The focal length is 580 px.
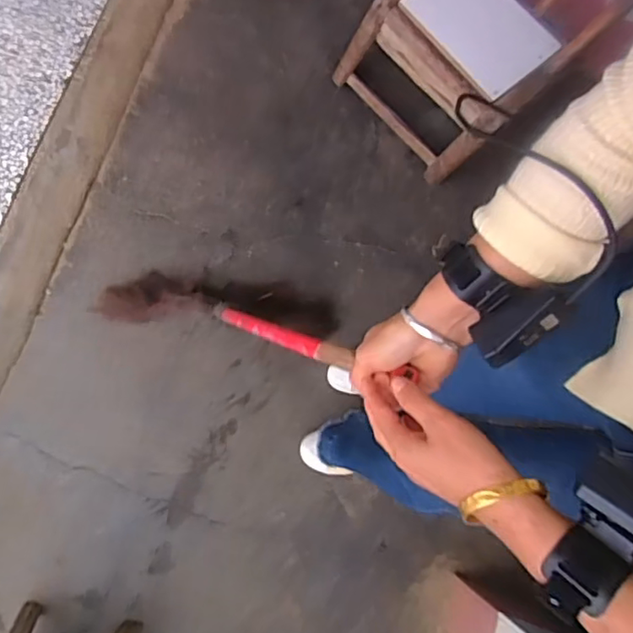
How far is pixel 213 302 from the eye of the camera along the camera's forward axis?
3.728 feet

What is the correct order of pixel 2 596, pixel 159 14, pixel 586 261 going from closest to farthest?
pixel 586 261 → pixel 2 596 → pixel 159 14

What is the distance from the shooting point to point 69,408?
3.947 ft

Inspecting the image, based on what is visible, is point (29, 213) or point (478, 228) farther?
point (29, 213)

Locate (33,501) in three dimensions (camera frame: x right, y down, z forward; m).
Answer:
(-0.582, 0.372, 1.187)

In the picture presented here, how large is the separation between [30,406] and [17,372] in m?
0.077

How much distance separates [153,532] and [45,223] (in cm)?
69.9

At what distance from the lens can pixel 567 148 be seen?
0.403 metres

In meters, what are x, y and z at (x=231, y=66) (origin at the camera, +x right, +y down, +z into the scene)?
(-0.213, -0.628, 1.362)

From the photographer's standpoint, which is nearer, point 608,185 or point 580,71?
point 608,185

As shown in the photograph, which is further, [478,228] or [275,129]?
[275,129]

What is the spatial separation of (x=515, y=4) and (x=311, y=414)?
0.950 meters

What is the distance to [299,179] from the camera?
4.470 feet

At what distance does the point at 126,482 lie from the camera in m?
1.219

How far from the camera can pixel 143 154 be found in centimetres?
129.6

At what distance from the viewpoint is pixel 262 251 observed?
131.3 cm

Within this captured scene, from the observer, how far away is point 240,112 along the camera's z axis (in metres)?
1.360

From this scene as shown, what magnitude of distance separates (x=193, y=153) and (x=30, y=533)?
0.888m

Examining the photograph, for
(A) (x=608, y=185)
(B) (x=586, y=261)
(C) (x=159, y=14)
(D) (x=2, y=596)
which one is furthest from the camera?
(C) (x=159, y=14)

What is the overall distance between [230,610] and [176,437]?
0.347m

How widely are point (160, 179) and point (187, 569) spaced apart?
838 mm

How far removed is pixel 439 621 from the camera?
130.0 centimetres

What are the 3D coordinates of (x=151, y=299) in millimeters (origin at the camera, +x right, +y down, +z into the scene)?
(-350, -40, 1191)
